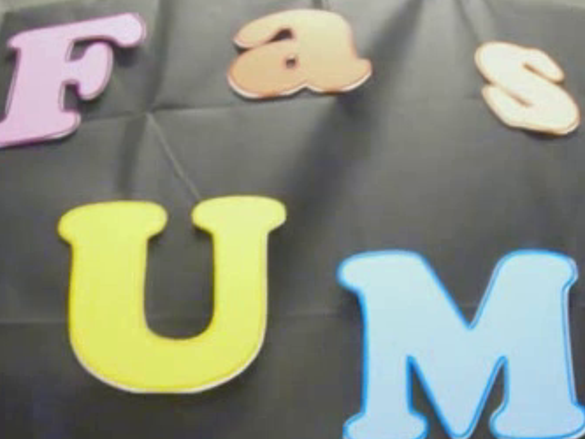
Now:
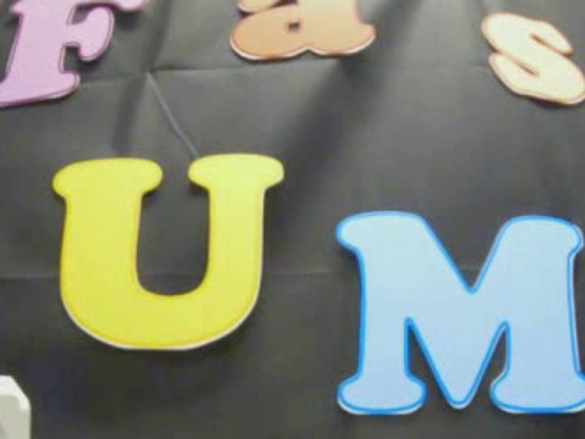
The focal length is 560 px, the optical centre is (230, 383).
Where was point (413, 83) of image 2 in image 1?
[409, 119]
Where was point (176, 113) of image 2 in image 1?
[178, 153]
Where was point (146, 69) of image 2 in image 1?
[146, 108]
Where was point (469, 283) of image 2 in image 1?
[468, 320]
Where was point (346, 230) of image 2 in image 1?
[348, 271]
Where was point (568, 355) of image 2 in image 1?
[564, 386]
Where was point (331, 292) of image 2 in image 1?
[334, 332]
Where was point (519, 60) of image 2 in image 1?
[512, 91]
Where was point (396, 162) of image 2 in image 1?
[394, 200]
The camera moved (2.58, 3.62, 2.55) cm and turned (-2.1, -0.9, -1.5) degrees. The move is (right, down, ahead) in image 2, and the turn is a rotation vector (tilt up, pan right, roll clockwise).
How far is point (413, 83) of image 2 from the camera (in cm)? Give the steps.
In image 1: (409, 119)
Lens distortion: too large to triangulate
Depth ~ 77.1 cm
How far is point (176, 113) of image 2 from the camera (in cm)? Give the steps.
In image 1: (178, 153)
Lens distortion: too large to triangulate
Depth ~ 81.8 cm
